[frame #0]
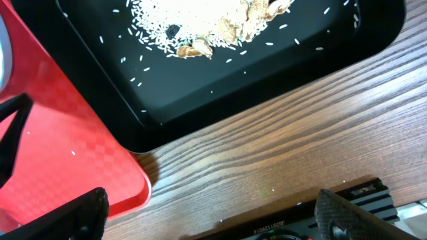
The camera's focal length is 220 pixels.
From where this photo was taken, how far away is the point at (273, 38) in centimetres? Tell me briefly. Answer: About 20.4 centimeters.
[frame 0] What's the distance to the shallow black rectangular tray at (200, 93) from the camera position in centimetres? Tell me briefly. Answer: Approximately 23.5 centimeters.
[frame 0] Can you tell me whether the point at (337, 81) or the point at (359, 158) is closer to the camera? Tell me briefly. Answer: Closer: the point at (337, 81)
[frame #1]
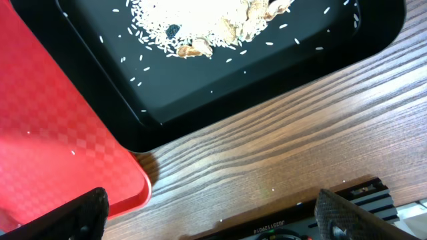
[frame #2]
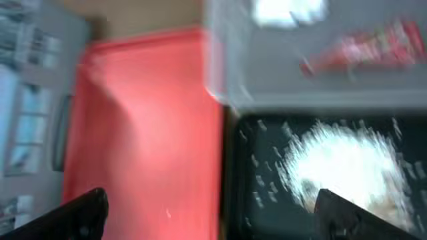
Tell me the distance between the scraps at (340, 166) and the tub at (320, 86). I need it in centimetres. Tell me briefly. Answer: Straight line: 10.6 centimeters.
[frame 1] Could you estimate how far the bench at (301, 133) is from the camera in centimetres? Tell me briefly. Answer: Close to 24.9 centimeters.
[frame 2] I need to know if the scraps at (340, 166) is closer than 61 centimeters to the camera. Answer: yep
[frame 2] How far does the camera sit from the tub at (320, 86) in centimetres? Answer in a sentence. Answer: The tub at (320, 86) sits about 29.0 centimeters away.
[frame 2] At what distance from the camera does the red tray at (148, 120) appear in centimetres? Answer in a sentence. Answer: It's about 37.0 centimeters away.
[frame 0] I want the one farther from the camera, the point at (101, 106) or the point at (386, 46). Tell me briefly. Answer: the point at (101, 106)
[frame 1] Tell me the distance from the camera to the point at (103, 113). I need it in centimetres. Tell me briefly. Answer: Looks like 21.9 centimeters.
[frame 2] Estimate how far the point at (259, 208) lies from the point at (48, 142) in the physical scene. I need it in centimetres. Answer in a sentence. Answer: My estimate is 37.9 centimeters.
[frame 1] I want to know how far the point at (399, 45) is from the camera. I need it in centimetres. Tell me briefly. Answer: Roughly 20.0 centimeters.
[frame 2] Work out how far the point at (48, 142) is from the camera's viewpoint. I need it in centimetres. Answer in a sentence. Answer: It's roughly 38.6 centimeters from the lens.
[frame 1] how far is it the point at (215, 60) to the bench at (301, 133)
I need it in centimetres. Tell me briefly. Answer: Roughly 12.9 centimeters.
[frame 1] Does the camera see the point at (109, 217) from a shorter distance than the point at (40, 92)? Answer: nope
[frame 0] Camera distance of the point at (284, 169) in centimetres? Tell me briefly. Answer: 27.2 centimeters or so.
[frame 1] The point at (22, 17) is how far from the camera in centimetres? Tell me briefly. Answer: Maybe 17.8 centimeters.
